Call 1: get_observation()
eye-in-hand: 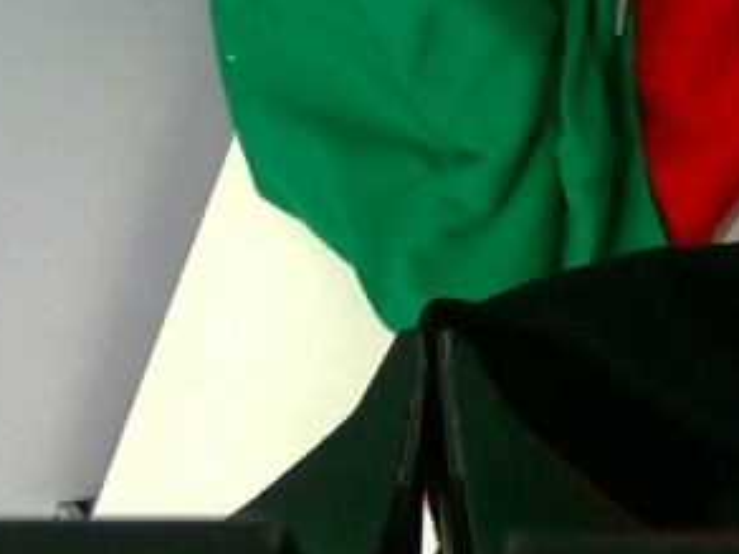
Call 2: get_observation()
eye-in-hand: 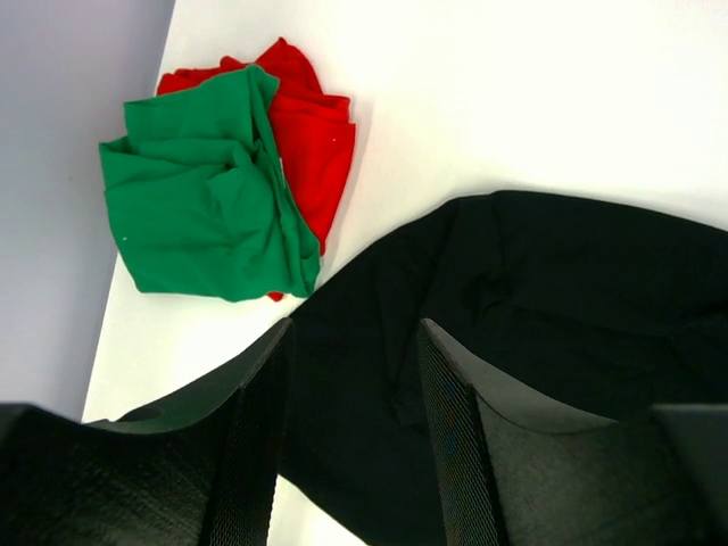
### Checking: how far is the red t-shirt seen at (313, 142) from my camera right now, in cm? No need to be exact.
42 cm

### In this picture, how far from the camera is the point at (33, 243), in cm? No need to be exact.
46 cm

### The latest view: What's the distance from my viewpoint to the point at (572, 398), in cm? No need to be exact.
42 cm

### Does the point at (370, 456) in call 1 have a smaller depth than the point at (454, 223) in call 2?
Yes

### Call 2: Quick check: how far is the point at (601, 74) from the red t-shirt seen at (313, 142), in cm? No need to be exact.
28 cm

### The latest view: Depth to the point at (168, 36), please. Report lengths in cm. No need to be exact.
51 cm

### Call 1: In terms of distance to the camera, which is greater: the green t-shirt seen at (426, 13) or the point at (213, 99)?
The point at (213, 99)

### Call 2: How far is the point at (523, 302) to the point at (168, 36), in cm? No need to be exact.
49 cm

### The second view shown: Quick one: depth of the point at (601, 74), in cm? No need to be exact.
42 cm

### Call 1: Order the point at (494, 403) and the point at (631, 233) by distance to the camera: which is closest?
The point at (494, 403)

